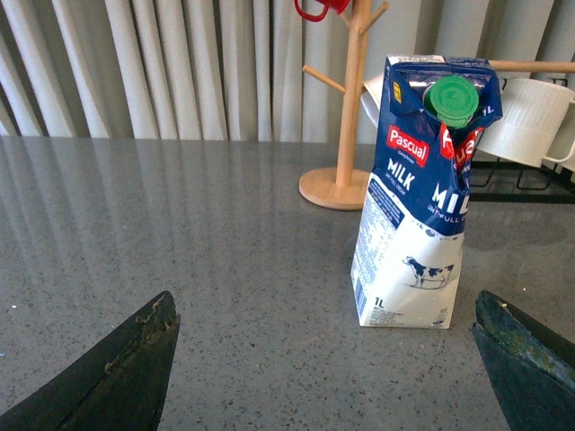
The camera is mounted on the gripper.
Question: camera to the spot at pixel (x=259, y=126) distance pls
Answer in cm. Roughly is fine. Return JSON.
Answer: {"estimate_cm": 72}

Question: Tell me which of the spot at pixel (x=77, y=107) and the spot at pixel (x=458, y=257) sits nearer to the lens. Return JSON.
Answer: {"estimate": "spot at pixel (x=458, y=257)"}

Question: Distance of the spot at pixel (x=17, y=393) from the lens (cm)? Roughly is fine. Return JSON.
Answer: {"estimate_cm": 24}

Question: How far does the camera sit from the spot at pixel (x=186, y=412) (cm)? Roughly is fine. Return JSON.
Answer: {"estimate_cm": 23}

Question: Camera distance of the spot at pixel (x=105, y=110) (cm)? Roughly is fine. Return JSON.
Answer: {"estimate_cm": 71}

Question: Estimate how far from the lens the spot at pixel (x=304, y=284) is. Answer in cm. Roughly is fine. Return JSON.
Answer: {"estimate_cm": 34}

